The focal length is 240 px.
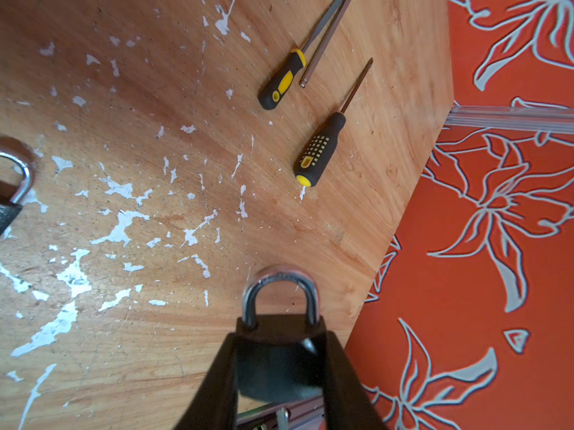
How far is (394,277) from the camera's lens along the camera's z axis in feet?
2.09

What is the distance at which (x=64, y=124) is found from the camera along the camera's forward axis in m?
0.13

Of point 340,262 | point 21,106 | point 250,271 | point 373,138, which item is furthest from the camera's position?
point 340,262

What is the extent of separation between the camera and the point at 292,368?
86mm

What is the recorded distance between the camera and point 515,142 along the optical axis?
1.914 ft

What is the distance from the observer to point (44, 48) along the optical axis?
4.63 inches

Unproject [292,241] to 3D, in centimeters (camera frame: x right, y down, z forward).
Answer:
(0.7, 3.1, 31.6)

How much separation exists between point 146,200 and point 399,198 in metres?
0.51

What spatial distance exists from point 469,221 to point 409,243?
13.8 centimetres

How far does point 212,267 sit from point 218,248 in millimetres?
19

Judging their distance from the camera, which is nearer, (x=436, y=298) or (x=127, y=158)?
(x=127, y=158)

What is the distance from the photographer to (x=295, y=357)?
8.5 centimetres

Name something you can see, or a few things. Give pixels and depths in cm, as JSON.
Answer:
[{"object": "black padlock", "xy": [278, 357], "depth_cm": 8.5}]

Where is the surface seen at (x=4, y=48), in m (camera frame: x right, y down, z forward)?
(-0.136, -0.075, 0.109)

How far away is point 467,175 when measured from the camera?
61.7 cm

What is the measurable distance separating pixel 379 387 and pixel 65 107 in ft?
2.33

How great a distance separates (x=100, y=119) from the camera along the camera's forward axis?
142 mm

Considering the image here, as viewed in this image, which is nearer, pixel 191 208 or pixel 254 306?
pixel 254 306
